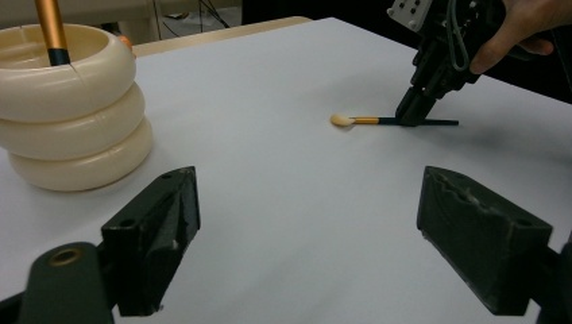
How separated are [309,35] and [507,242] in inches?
21.54

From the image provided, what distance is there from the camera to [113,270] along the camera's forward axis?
0.065 m

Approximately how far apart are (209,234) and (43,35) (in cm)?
18.8

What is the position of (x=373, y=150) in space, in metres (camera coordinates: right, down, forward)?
(0.092, -0.013, 0.309)

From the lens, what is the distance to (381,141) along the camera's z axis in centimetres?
32.2

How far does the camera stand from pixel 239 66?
42.4 cm

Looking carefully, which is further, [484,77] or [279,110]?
[484,77]

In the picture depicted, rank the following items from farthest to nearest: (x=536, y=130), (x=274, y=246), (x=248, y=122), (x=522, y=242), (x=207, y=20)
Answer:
(x=207, y=20), (x=536, y=130), (x=248, y=122), (x=274, y=246), (x=522, y=242)

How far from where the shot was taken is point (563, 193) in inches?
11.23

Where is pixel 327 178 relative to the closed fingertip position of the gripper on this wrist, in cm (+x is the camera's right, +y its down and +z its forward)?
(2.8, 0.8, 15.6)

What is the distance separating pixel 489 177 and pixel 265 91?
270 mm

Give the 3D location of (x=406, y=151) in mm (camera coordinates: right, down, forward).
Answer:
(129, -11, 313)

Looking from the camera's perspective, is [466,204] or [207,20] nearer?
[466,204]

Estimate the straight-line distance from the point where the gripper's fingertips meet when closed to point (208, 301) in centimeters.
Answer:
11.7

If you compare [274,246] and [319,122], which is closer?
[274,246]

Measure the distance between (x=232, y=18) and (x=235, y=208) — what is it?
1.877 m

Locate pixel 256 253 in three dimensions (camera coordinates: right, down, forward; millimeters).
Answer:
(-20, 64, 207)

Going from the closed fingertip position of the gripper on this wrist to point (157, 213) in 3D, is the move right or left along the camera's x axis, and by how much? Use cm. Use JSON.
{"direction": "left", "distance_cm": 4.1}

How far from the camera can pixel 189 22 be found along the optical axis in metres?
2.219

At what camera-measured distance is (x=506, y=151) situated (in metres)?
0.328

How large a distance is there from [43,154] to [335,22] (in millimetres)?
588

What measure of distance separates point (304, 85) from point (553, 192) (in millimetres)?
296

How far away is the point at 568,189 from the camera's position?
0.953 ft

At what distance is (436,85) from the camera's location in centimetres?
29.9

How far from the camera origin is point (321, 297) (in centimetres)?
18.8

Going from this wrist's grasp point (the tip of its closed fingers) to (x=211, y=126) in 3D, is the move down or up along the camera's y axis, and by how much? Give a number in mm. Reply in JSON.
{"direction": "up", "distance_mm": 46}

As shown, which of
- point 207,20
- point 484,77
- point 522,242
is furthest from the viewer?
point 207,20
